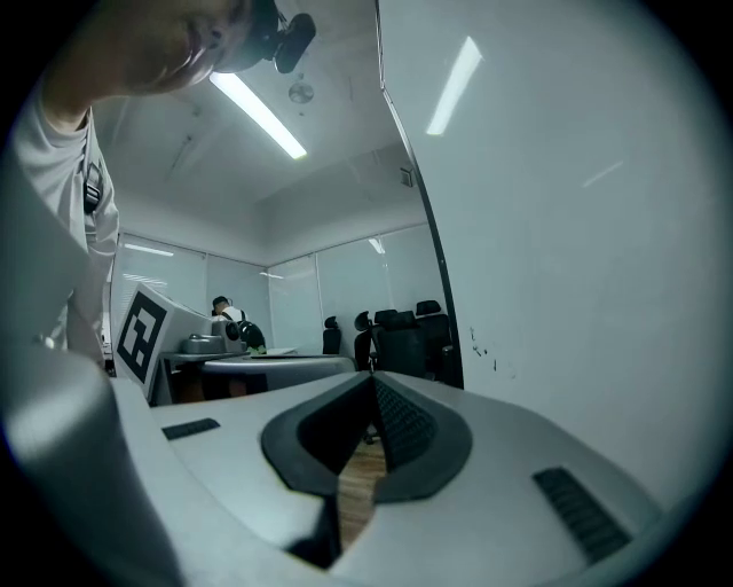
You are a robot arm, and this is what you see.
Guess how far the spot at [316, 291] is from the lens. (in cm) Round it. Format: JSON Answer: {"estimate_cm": 278}
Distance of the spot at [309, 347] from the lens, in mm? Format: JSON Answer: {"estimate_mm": 2732}
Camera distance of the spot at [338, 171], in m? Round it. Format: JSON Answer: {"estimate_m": 2.58}
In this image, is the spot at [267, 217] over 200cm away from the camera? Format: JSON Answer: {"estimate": true}
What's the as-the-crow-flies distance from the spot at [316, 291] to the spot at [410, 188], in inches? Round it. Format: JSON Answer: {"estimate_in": 88}
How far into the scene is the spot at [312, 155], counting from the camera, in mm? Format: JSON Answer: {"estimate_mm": 2155}
